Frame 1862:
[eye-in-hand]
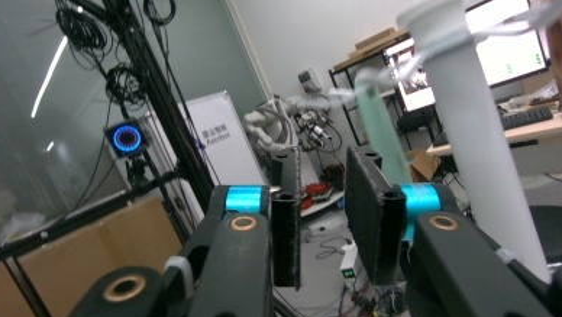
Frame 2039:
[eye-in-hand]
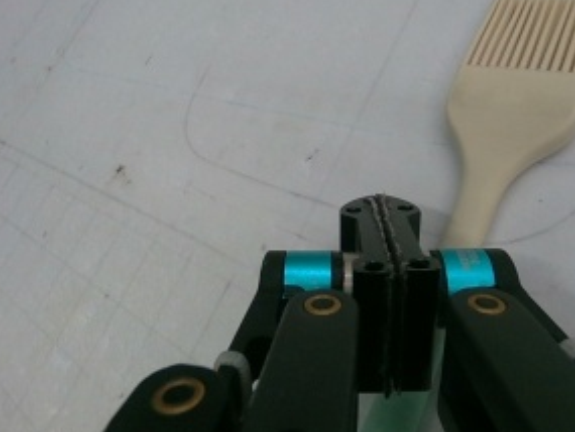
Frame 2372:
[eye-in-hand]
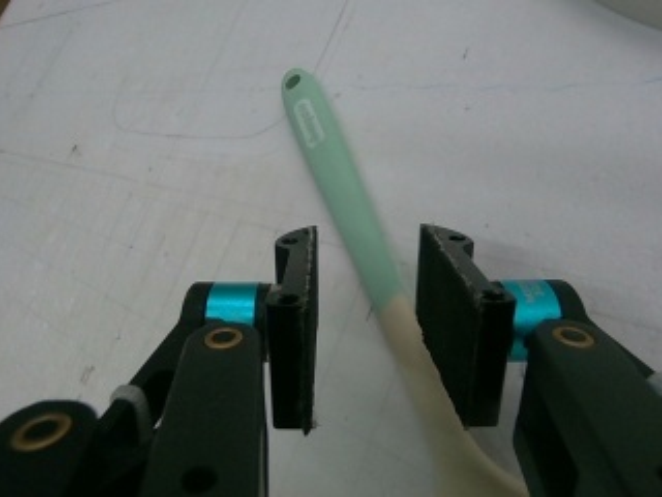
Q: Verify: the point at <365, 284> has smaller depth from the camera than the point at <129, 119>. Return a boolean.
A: true
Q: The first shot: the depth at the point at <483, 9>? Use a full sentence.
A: Relative to the camera, the point at <483, 9> sits at a depth of 126 cm.
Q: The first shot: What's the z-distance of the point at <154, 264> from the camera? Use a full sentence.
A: The distance from the camera to the point at <154, 264> is 194 cm.
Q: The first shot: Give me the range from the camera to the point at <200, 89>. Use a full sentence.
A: The point at <200, 89> sits 321 cm from the camera.
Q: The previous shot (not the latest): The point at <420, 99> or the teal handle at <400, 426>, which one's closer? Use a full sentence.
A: Depth-wise, of the teal handle at <400, 426> and the point at <420, 99>, the nearer is the teal handle at <400, 426>.
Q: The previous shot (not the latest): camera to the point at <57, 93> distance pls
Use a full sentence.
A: From the lens, the point at <57, 93> is about 24 cm away.
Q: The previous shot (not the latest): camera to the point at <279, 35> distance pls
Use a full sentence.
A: In camera coordinates, the point at <279, 35> has a depth of 16 cm.
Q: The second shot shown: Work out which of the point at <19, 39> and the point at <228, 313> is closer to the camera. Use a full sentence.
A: In the comparison between the point at <19, 39> and the point at <228, 313>, the closer to the camera is the point at <228, 313>.
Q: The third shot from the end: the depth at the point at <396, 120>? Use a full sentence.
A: Looking through the camera, the point at <396, 120> is about 292 cm away.
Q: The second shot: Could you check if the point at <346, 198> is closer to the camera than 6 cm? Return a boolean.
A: false
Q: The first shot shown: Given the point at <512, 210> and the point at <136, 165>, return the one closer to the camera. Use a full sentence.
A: Of the point at <512, 210> and the point at <136, 165>, the camera is closer to the point at <512, 210>.
